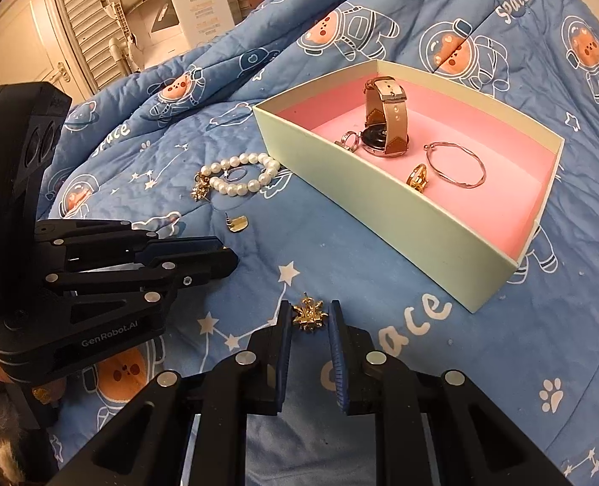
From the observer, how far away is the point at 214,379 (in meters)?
0.068

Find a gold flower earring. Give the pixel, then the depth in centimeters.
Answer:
(309, 315), 12.1 centimeters

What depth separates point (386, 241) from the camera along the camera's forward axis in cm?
14.5

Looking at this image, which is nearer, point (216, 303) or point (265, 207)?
point (216, 303)

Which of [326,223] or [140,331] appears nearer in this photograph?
[140,331]

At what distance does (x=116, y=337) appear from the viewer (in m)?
0.079

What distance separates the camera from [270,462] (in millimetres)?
86

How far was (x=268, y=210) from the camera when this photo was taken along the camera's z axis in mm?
179

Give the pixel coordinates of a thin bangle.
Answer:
(456, 163)

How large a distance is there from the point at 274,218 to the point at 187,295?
0.076m

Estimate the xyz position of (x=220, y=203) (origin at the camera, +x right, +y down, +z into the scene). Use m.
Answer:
(-0.062, -0.031, 0.197)

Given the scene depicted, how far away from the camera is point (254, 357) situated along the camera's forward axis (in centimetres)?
8.0

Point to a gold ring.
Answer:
[418,177]

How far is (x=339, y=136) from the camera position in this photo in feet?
0.710

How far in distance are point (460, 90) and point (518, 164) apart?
0.081m

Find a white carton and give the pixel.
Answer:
(196, 6)

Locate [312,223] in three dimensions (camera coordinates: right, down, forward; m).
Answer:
(0.008, -0.012, 0.164)

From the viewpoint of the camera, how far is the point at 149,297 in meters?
0.093

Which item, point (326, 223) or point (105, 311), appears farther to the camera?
point (326, 223)

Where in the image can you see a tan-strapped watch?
(383, 116)

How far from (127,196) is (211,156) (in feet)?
0.320

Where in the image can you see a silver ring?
[348,140]

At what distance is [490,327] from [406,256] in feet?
0.206
